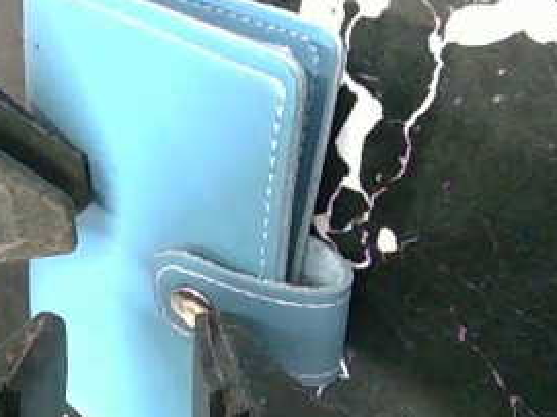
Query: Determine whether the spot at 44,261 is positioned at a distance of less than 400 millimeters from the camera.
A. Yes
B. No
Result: A.
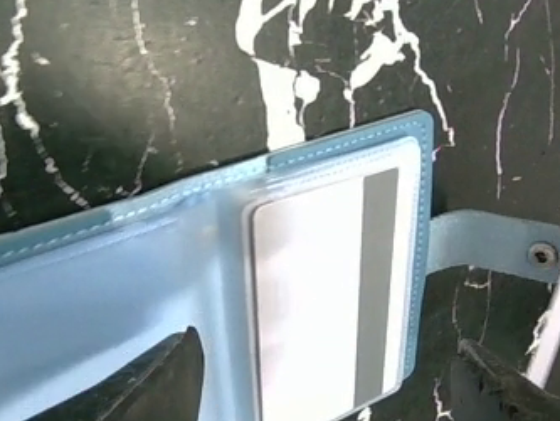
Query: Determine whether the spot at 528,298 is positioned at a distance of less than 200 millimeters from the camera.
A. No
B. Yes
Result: A.
